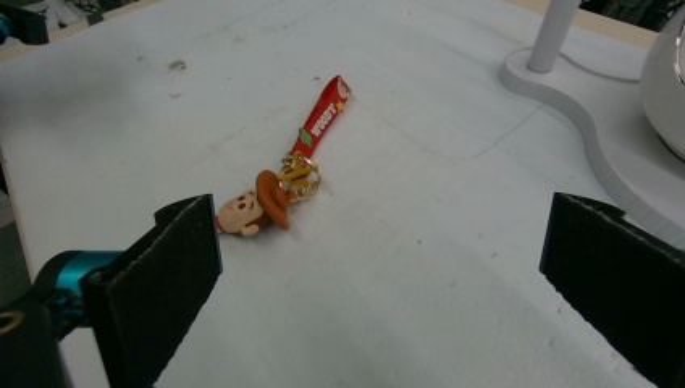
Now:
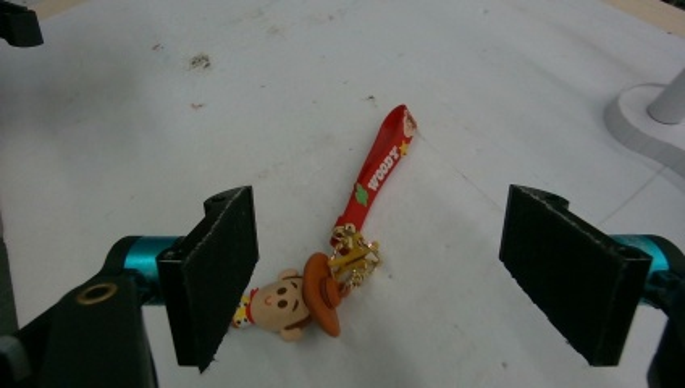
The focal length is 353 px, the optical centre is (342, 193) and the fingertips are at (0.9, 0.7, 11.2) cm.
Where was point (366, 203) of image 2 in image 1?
[310, 144]
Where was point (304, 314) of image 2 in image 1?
[259, 212]
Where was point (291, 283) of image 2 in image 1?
[248, 193]
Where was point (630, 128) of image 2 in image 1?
[514, 78]
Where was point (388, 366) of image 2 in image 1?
[329, 251]
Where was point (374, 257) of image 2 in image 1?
[315, 177]
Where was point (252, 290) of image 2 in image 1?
[220, 208]
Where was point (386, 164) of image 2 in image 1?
[326, 116]
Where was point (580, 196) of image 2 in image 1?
[478, 128]
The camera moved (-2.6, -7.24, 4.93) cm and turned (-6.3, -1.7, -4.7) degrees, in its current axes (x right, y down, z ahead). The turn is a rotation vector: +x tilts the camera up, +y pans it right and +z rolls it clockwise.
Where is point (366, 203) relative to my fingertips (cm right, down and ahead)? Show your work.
In image 1: (310, 144)
Lens distortion: small
Corrected for the turn = (310, 144) rotated by (6.3, 1.7, 4.7) degrees = (326, 102)
Disparity in y = 102 - 203 = -101 px
Pixels from centre = 102 - 193 = -91 px
Depth = (focal length × move down - pixels from centre × move ahead) / disparity = (353 × (-7.24) - (-91) × 4.93) / (-101) = (-2555.72 - (-448.63)) / (-101) = -2107.09 / (-101) = 20.9 cm
Right of the camera = (x - centre x) × depth / focal length = (366 - 342) × 20.9 / 353 = 1.4 cm
Down from the camera = (y - centre y) × depth / focal length = (203 - 193) × 20.9 / 353 = 0.6 cm
Offset = (right, down, depth) - fingertips = (1.4, 0.6, 20.9) - (0.9, 0.7, 11.2) = (0.5, -0.1, 9.7) cm
Between the fingers? no
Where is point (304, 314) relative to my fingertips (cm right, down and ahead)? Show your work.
In image 1: (259, 212)
Lens distortion: small
Corrected for the turn = (259, 212) rotated by (6.3, 1.7, 4.7) degrees = (270, 167)
Disparity in y = 167 - 314 = -147 px
Pixels from centre = 167 - 193 = -26 px
Depth = (focal length × move down - pixels from centre × move ahead) / disparity = (353 × (-7.24) - (-26) × 4.93) / (-147) = (-2555.72 - (-128.18)) / (-147) = -2427.54 / (-147) = 16.5 cm
Right of the camera = (x - centre x) × depth / focal length = (304 - 342) × 16.5 / 353 = -1.8 cm
Down from the camera = (y - centre y) × depth / focal length = (314 - 193) × 16.5 / 353 = 5.7 cm
Offset = (right, down, depth) - fingertips = (-1.8, 5.7, 16.5) - (0.9, 0.7, 11.2) = (-2.7, 5.0, 5.3) cm
Between the fingers? no
